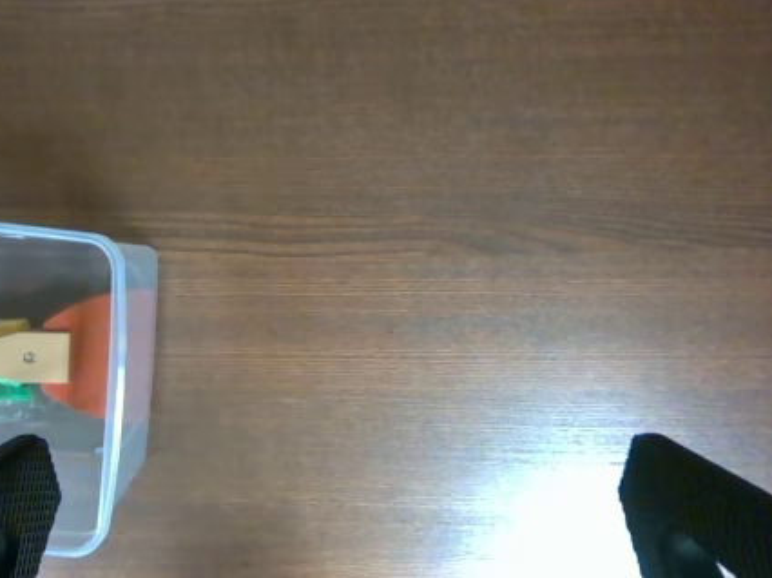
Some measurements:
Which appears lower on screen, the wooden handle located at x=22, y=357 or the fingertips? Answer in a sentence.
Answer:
The fingertips are lower in the image.
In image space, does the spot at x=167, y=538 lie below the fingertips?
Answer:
Yes.
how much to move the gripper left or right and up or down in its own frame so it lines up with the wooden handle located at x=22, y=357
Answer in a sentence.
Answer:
In the tool frame, pointing the fingers straight at the wooden handle located at x=22, y=357 calls for a shift of 0.205 metres left and 0.154 metres down.
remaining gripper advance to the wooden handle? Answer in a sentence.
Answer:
The forward offset of the wooden handle from the gripper's fingertips along the tool axis is 0.249 metres.
